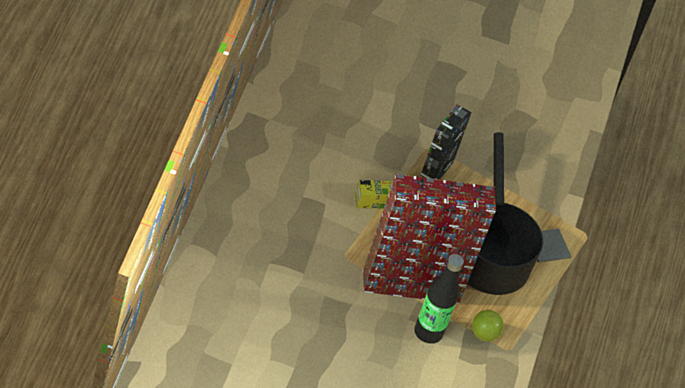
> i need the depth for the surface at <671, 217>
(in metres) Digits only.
7.01
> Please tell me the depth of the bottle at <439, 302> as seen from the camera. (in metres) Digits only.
5.26
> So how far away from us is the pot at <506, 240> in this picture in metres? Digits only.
5.57
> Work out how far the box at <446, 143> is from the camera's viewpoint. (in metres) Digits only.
5.52
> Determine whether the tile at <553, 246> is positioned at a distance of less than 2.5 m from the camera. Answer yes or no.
no
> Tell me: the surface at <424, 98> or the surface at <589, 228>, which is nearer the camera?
surface at <424, 98>
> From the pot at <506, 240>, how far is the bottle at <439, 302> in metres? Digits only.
0.36
